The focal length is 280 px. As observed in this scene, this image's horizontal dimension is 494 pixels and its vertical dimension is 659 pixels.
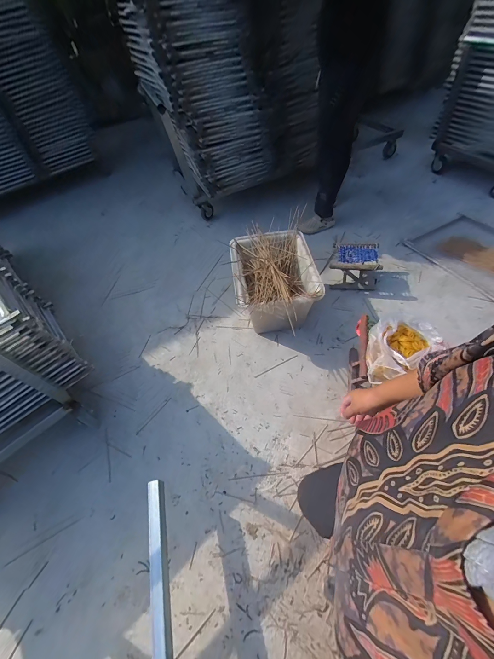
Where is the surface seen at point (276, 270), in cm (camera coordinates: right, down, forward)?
(15.3, -30.2, 143.5)

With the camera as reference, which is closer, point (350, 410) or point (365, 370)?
point (350, 410)

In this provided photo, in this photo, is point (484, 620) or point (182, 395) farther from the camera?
point (182, 395)

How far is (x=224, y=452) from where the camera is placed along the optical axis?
122.8 cm

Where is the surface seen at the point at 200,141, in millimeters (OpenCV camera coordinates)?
(-308, -1240, 1836)

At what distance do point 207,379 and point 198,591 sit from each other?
0.814m

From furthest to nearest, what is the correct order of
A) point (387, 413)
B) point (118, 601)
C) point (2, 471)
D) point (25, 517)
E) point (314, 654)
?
point (2, 471) → point (25, 517) → point (118, 601) → point (314, 654) → point (387, 413)

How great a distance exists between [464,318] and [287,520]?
138.0cm

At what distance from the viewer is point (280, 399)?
53.54 inches

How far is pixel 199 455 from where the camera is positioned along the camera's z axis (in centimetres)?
122.3

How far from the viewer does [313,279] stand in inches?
54.53

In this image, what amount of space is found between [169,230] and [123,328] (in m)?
1.008

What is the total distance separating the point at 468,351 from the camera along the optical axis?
25.1cm

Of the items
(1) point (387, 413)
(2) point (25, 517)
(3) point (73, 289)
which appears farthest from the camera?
(3) point (73, 289)

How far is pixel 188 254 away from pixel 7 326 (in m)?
1.363

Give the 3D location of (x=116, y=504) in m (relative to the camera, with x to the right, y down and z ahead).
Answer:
(-0.530, 0.709, 1.127)

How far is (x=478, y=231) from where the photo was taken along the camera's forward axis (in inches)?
73.49

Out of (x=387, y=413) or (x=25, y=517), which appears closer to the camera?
(x=387, y=413)

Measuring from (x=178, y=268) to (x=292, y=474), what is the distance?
1536 mm

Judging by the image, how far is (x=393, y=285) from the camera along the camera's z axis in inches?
66.66

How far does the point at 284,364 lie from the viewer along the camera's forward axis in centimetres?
147.2

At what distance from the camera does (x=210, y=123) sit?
69.20 inches

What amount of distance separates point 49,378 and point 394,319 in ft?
4.629
